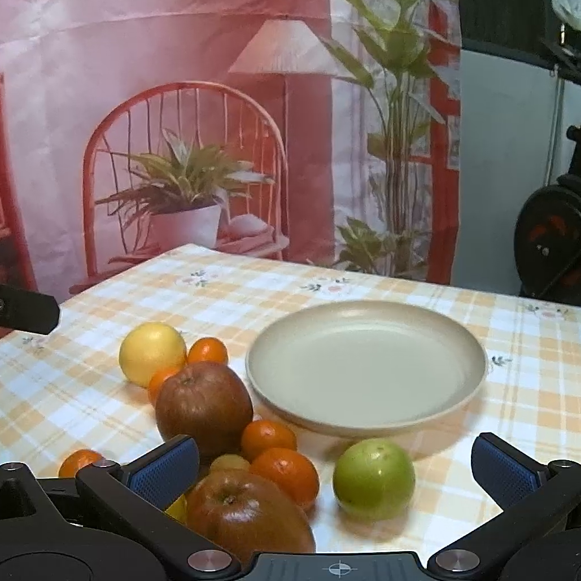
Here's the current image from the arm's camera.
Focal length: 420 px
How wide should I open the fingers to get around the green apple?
0.045 m
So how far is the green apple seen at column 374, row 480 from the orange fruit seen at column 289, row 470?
0.047 m
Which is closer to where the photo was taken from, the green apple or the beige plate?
the green apple
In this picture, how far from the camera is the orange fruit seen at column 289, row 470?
0.222 m
